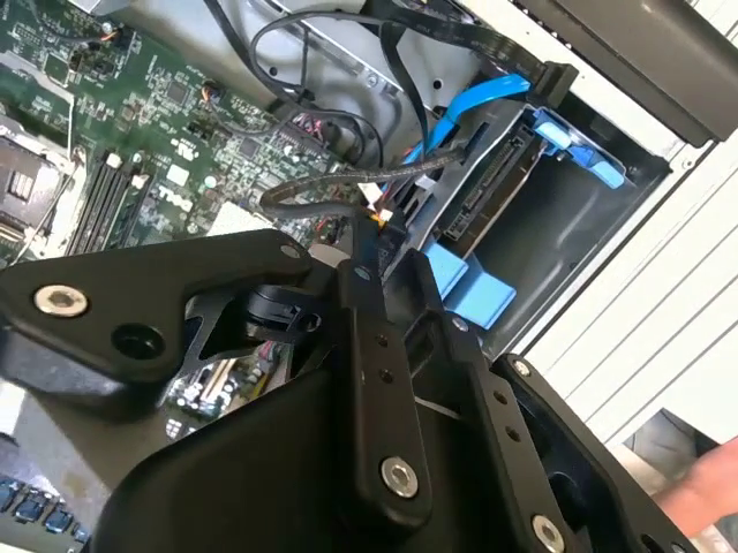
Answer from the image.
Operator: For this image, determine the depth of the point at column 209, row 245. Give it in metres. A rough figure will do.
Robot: 0.10
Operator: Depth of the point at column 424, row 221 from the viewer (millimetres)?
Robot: 241
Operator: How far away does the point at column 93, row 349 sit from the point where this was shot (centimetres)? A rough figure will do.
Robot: 6
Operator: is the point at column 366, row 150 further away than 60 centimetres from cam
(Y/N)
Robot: N
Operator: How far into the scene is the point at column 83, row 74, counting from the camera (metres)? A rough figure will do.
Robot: 0.31
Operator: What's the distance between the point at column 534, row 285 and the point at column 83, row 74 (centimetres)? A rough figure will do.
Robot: 33
